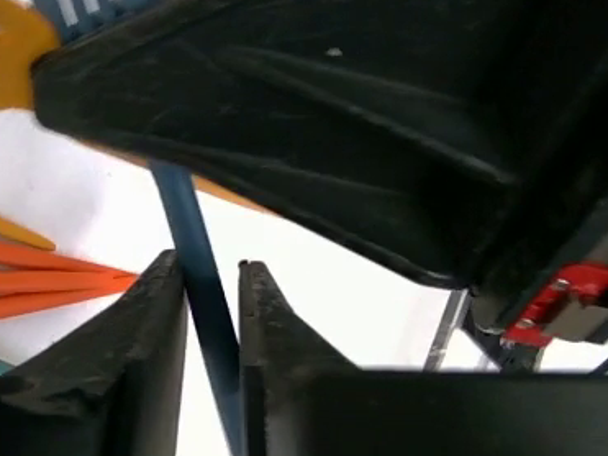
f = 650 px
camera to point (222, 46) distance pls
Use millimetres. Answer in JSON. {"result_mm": 98}
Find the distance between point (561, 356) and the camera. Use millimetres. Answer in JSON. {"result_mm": 546}
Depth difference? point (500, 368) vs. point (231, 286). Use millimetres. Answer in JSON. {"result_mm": 157}
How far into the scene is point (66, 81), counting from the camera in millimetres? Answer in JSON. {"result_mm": 103}
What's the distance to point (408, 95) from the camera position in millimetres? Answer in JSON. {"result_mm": 102}
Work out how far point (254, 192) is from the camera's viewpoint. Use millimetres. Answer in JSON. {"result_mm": 111}
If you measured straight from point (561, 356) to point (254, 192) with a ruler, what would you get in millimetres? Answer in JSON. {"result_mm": 497}
